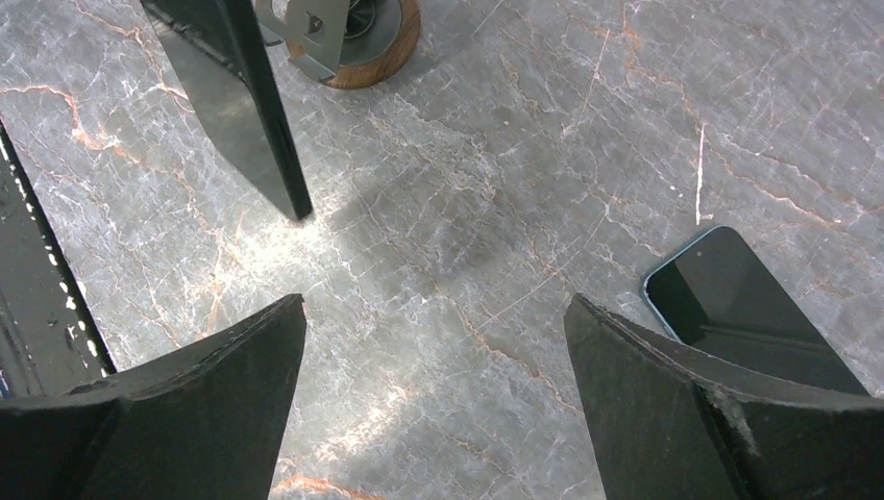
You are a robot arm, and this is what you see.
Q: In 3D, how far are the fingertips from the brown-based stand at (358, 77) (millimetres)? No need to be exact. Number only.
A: 209
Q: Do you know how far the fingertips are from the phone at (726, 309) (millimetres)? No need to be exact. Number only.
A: 210
